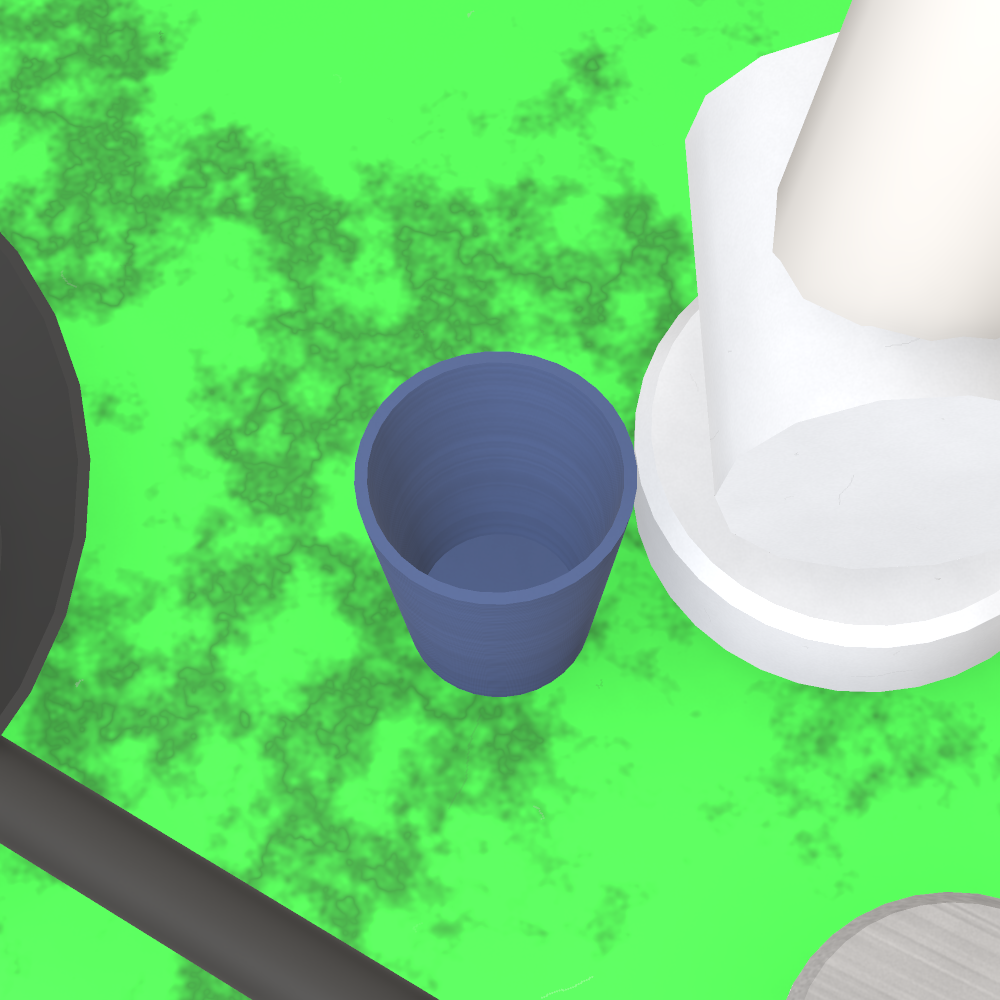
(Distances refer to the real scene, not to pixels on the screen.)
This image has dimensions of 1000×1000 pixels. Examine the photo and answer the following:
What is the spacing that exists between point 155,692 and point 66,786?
65 millimetres

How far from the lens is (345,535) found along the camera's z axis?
903 mm

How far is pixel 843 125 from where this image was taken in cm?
73.2

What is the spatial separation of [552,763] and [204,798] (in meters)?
0.086

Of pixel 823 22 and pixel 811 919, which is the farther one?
pixel 823 22

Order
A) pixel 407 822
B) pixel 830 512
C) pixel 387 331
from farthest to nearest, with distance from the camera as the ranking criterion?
1. pixel 387 331
2. pixel 407 822
3. pixel 830 512

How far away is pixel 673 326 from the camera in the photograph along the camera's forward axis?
35.11 inches

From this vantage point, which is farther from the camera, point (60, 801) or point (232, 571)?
point (232, 571)

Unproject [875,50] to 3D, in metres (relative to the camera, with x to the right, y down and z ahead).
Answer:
(0.075, -0.089, 0.707)

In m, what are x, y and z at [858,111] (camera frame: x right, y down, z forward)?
(0.073, -0.079, 0.723)

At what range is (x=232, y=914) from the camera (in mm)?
796

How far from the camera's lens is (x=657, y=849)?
864 millimetres

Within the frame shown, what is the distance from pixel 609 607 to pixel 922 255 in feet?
0.599

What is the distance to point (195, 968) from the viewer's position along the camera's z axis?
0.852m

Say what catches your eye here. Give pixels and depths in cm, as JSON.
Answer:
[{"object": "cup", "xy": [496, 514], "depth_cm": 89.0}]

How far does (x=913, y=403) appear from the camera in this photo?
76.2cm

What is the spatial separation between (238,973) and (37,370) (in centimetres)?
17.4

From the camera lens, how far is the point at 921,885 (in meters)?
0.859
